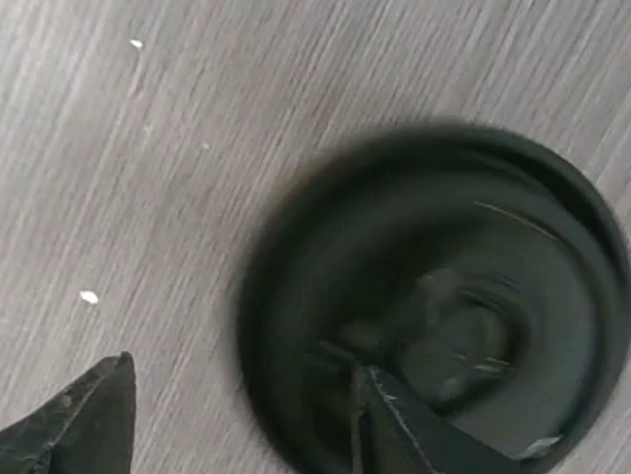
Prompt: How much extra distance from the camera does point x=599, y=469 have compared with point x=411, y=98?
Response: 53 mm

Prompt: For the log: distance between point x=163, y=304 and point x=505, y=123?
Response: 126 mm

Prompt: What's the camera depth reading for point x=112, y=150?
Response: 230 mm

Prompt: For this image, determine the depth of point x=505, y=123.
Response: 254 mm

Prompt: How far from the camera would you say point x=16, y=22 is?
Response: 215 mm

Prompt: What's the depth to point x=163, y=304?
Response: 245 mm

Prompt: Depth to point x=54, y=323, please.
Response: 239 mm

